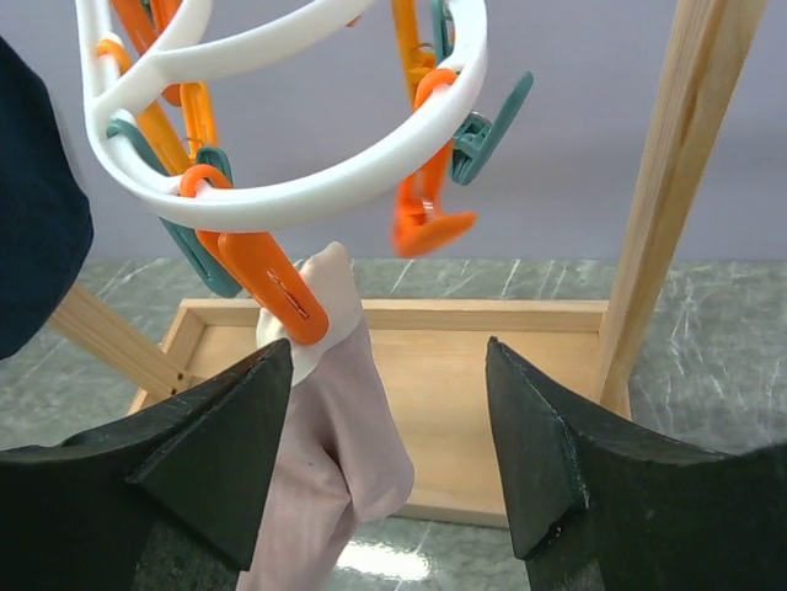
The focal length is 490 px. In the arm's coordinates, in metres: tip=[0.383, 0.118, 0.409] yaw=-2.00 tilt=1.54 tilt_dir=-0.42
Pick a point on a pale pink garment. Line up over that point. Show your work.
Pale pink garment: pixel (342, 474)
Spot straight below the gripper: (491, 566)
Error right in the picture ≈ -0.042 m
Error up in the picture ≈ -0.009 m, ignoring height (the point only appears above the landing spot because of the viewpoint)
Picture right, in the arm's axes = (cos(yaw), sin(yaw)) = (cos(-2.00), sin(-2.00)) = (-0.416, -0.909)
Picture up, in the arm's axes = (-sin(yaw), cos(yaw)) = (0.909, -0.416)
Move = error right × picture right + error up × picture up = -0.042 × (-0.416, -0.909) + (-0.009) × (0.909, -0.416) = (0.009, 0.042) m
Goal = tip + move = (0.383, 0.118) + (0.009, 0.042) = (0.392, 0.160) m
Length of the move = √(0.009² + 0.042²) = 0.043 m
Lined up to begin with (within 0.02 m)? 0.043 ≥ 0.02, so no
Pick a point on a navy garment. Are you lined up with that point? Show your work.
Navy garment: pixel (44, 208)
Spot straight below the gripper: (491, 566)
Error right in the picture ≈ -0.330 m
Error up in the picture ≈ 0.229 m
Picture right, in the arm's axes = (cos(yaw), sin(yaw)) = (cos(-2.00), sin(-2.00)) = (-0.416, -0.909)
Picture up, in the arm's axes = (-sin(yaw), cos(yaw)) = (0.909, -0.416)
Move = error right × picture right + error up × picture up = -0.330 × (-0.416, -0.909) + 0.229 × (0.909, -0.416) = (0.345, 0.205) m
Goal = tip + move = (0.383, 0.118) + (0.345, 0.205) = (0.728, 0.323) m
Length of the move = √(0.345² + 0.205²) = 0.401 m
Lined up (within 0.02 m)? 0.401 ≥ 0.02, so no
